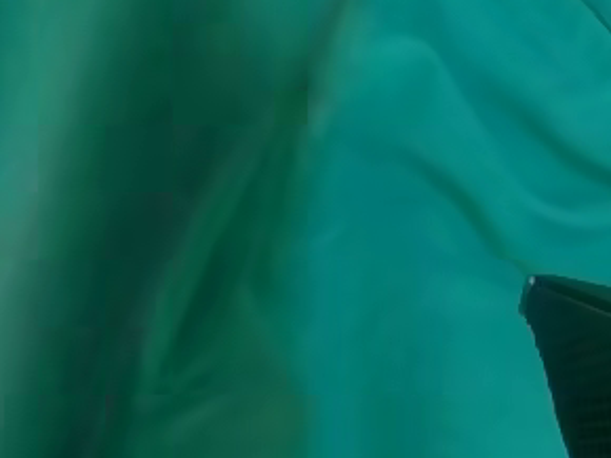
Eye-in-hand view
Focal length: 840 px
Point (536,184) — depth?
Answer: 222 millimeters.
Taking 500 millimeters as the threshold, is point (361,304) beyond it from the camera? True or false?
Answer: False.
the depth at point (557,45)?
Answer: 229 millimeters.
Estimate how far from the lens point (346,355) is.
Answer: 204 millimeters.
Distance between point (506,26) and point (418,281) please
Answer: 74 millimeters.
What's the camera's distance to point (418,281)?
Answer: 212 millimeters.
